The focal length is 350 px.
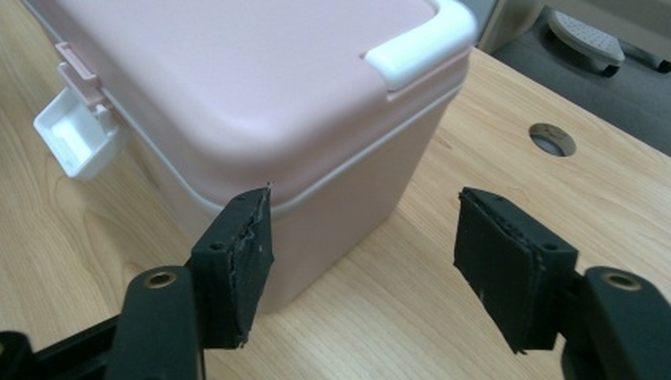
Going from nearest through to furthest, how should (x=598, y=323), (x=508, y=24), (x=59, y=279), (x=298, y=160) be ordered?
(x=598, y=323), (x=298, y=160), (x=59, y=279), (x=508, y=24)

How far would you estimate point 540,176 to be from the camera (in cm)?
32.5

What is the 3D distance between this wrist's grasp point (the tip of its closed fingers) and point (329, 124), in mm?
35

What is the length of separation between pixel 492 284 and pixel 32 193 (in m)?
0.31

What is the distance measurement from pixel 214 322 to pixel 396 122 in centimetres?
11.7

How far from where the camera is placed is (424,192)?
0.30 meters

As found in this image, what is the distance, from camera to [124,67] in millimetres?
130

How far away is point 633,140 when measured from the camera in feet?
1.23

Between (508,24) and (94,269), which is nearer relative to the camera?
(94,269)

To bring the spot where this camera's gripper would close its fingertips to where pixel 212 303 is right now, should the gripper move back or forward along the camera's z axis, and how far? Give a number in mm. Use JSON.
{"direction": "back", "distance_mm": 43}

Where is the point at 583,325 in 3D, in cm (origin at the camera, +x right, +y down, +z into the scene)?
(4.7, 2.6, 6.4)

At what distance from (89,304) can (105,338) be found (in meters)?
0.19

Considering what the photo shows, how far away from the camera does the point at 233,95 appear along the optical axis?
12.1 cm

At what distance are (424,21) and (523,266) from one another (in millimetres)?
126

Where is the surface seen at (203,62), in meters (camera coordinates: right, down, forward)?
(-0.049, -0.048, 0.128)

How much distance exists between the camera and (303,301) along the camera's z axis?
9.01 inches

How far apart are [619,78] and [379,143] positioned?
1986 millimetres

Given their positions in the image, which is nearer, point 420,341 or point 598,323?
point 598,323

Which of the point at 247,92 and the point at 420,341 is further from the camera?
the point at 420,341

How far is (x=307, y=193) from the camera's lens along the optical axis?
0.12 metres

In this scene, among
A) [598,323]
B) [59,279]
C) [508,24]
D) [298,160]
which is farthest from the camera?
[508,24]

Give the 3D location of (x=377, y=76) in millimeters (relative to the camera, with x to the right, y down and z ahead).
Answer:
(17, -44, 136)

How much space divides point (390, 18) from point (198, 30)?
83mm

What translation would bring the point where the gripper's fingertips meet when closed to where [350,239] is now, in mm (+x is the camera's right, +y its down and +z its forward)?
(2, 28, 121)

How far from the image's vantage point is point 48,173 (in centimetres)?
26.5

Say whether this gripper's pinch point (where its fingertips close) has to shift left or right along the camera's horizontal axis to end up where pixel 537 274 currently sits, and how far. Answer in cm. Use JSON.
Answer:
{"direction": "right", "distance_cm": 3.2}

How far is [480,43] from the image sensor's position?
146.5 cm
